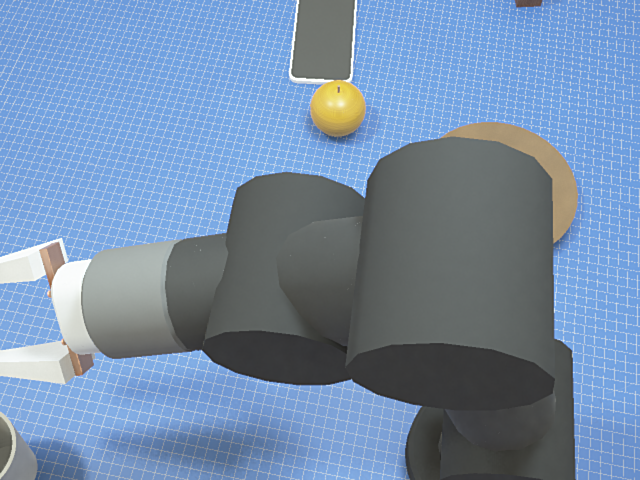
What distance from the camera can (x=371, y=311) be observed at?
1.129 ft

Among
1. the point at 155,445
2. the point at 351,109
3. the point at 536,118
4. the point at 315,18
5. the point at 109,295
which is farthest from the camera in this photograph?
the point at 315,18

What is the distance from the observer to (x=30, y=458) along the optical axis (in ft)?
2.209

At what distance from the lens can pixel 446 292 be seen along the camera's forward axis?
0.326m

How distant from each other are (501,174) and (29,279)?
0.316 m

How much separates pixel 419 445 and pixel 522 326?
378 mm

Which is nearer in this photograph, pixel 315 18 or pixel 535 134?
pixel 535 134

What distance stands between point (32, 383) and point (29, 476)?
9.4 cm

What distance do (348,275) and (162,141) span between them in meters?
0.531

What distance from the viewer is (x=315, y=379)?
487mm

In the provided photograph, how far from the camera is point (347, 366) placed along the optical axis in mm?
357

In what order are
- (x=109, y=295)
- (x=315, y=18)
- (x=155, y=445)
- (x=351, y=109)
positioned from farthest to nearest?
(x=315, y=18), (x=351, y=109), (x=155, y=445), (x=109, y=295)

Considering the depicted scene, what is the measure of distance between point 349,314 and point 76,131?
1.916 ft

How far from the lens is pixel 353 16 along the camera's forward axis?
942mm

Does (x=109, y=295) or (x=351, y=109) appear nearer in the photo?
(x=109, y=295)

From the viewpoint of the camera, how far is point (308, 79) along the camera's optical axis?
2.944 feet

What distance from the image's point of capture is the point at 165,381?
738mm

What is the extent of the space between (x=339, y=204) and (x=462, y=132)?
42.1 centimetres

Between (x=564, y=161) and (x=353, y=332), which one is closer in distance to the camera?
(x=353, y=332)

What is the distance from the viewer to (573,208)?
0.802 metres

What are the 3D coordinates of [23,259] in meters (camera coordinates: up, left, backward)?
(-0.013, 0.192, -0.500)

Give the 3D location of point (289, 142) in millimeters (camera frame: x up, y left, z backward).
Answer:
(109, 34, -866)

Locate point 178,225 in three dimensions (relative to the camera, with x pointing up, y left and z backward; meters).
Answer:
(0.015, 0.150, -0.816)
